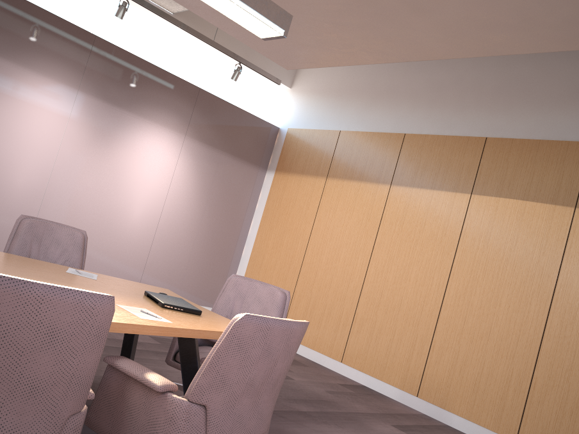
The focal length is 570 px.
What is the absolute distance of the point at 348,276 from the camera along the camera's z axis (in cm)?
712

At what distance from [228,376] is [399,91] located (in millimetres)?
5930

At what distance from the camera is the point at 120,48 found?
6.87 metres

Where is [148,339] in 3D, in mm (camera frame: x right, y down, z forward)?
(-1397, 1213, 5609)

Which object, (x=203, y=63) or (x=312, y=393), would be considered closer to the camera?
(x=312, y=393)

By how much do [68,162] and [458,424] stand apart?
5.15 metres

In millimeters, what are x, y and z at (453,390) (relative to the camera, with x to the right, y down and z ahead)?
(1665, 1763, 5815)

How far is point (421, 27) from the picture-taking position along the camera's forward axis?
13.9 feet

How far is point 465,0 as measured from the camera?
370cm

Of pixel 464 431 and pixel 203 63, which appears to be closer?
pixel 464 431

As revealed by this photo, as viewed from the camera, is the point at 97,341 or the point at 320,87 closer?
the point at 97,341

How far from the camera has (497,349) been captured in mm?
5612

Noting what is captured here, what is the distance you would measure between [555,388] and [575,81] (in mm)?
2995

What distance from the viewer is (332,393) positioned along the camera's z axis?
5652 millimetres

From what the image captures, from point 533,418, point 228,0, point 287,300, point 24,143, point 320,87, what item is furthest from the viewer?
point 320,87

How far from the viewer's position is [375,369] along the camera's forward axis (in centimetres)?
652

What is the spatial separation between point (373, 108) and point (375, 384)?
11.5ft

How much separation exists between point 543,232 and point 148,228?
474 cm

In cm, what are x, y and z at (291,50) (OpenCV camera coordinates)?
(2, -161, 549)

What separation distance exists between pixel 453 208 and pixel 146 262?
157 inches

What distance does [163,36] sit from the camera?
7.58 m

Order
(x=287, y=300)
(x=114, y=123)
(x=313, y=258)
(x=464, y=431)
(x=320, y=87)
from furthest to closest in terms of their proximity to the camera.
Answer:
(x=320, y=87), (x=313, y=258), (x=114, y=123), (x=464, y=431), (x=287, y=300)

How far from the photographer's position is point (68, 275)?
9.97ft
